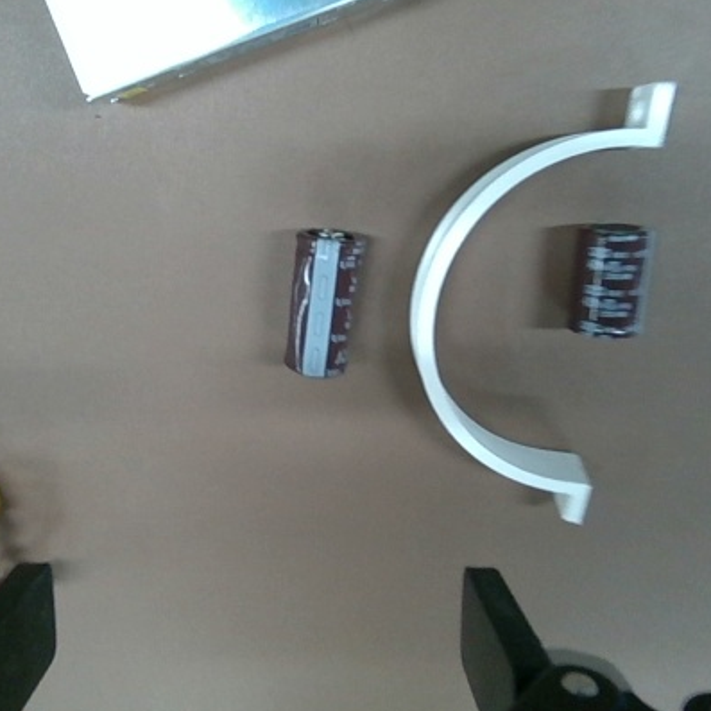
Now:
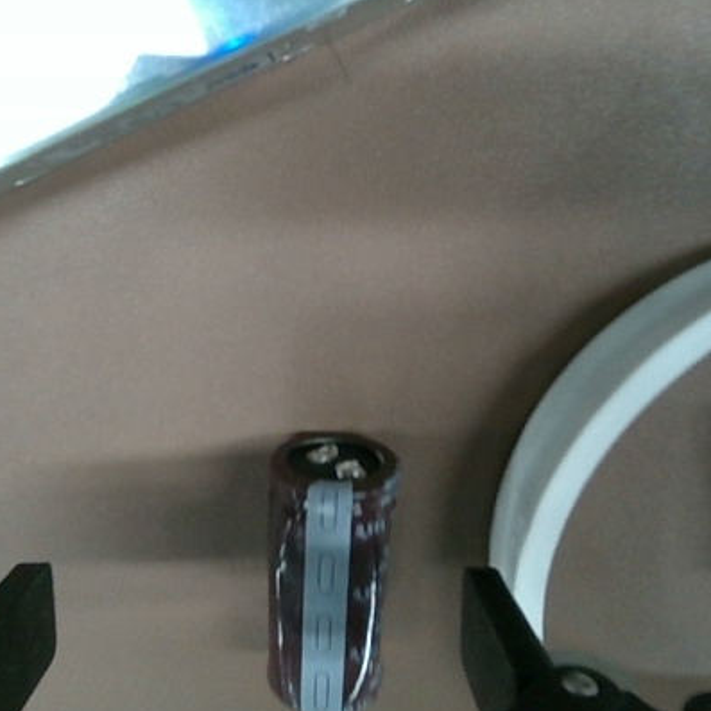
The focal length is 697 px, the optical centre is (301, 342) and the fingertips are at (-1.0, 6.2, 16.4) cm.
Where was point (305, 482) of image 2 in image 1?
[315, 238]
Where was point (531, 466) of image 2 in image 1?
[431, 253]
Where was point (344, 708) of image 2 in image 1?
[326, 370]
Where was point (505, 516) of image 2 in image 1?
[417, 286]
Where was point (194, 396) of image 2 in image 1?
[256, 201]
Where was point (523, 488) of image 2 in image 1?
[426, 264]
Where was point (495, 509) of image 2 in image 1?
[413, 285]
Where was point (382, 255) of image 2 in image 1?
[363, 132]
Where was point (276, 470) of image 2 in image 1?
[300, 236]
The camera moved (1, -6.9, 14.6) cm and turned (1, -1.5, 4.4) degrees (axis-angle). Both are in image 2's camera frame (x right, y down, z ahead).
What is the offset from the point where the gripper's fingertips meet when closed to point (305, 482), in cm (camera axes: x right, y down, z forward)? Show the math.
Same point in image 1: (315, 238)
Lens distortion: small
With the camera's turn undone = (315, 238) rotated by (-1, 1.5, -4.4) degrees = (326, 249)
Shift in y = 249 - 482 = -233 px
Pixels from centre = 249 - 342 = -93 px
Depth = (focal length * move down - pixels from centre * move ahead) / shift = (697 * (-6.9) - (-93) * 14.6) / (-233) = (-4809.3 - (-1357.8)) / (-233) = -3451.5 / (-233) = 14.8 cm
Right of the camera = (x - centre x) * depth / focal length = (305 - 301) * 14.8 / 697 = 0.1 cm
Down from the camera = (y - centre y) * depth / focal length = (482 - 342) * 14.8 / 697 = 3.0 cm
Offset = (right, down, depth) - fingertips = (0.1, 3.0, 14.8) - (-1.0, 6.2, 16.4) = (1.1, -3.2, -1.6) cm
Would the fingertips close on that exact spot? no
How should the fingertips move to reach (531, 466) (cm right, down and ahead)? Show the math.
Same point in image 1: (431, 253)
Lens distortion: small
With the camera's turn undone = (431, 253) rotated by (-1, 1.5, -4.4) degrees = (443, 254)
Shift in y = 254 - 466 = -212 px
Pixels from centre = 254 - 342 = -88 px
Depth = (focal length * move down - pixels from centre * move ahead) / shift = (697 * (-6.9) - (-88) * 14.6) / (-212) = (-4809.3 - (-1284.8)) / (-212) = -3524.5 / (-212) = 16.6 cm
Right of the camera = (x - centre x) * depth / focal length = (531 - 301) * 16.6 / 697 = 5.5 cm
Down from the camera = (y - centre y) * depth / focal length = (466 - 342) * 16.6 / 697 = 3.0 cm
Offset = (right, down, depth) - fingertips = (5.5, 3.0, 16.6) - (-1.0, 6.2, 16.4) = (6.5, -3.2, 0.2) cm
Would the fingertips close on that exact spot? no
